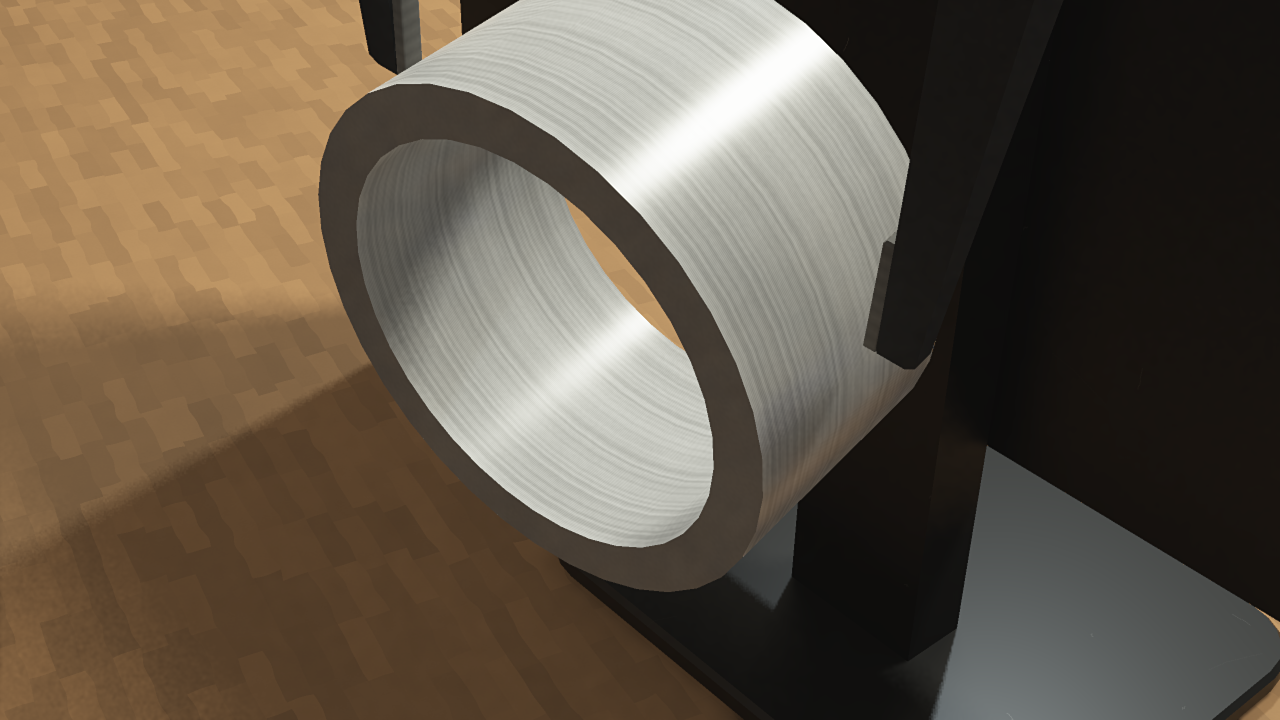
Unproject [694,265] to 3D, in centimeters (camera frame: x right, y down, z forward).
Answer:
(0.7, -1.3, 22.9)

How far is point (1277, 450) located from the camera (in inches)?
17.57

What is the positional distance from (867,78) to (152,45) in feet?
2.06

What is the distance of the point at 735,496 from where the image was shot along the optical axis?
250 millimetres

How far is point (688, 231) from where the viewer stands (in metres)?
0.23

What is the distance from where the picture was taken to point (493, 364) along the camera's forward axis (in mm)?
307

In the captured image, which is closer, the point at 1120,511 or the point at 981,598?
the point at 1120,511

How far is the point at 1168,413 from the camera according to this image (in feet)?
1.54

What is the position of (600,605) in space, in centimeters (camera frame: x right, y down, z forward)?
(-1.4, 8.7, 59.6)

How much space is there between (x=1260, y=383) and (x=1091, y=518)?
0.618 ft

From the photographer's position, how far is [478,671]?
56.8cm

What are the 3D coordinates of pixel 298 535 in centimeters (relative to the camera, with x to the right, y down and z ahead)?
(-12.7, 6.5, 62.5)

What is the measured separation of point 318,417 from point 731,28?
0.46m

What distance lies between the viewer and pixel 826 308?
0.24 m

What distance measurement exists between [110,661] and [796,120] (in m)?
0.41

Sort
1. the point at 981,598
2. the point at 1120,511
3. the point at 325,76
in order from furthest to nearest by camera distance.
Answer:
the point at 325,76, the point at 981,598, the point at 1120,511

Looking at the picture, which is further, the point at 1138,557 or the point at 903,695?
the point at 1138,557

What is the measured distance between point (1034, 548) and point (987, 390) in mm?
118

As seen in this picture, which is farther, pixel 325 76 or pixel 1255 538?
pixel 325 76

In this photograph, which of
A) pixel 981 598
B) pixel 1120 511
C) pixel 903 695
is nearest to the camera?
pixel 1120 511

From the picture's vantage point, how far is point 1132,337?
0.47 m

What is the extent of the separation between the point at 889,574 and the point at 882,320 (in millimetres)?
323

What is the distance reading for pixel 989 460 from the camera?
25.65 inches
